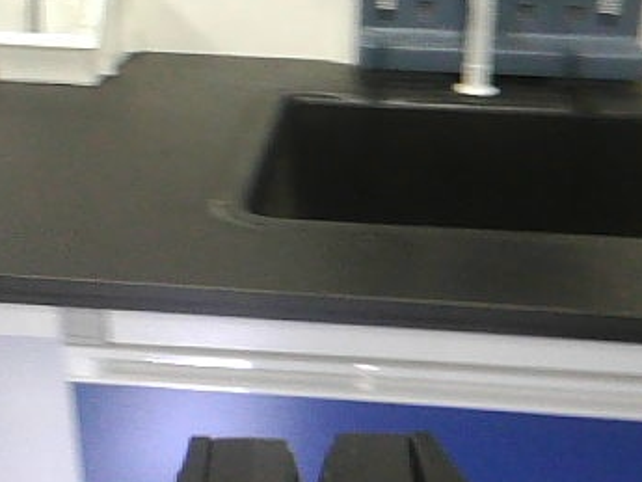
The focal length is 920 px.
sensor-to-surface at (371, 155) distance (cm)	116.6
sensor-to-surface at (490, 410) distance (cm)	70.4
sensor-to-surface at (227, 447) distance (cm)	11.6
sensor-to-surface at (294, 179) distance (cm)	112.3
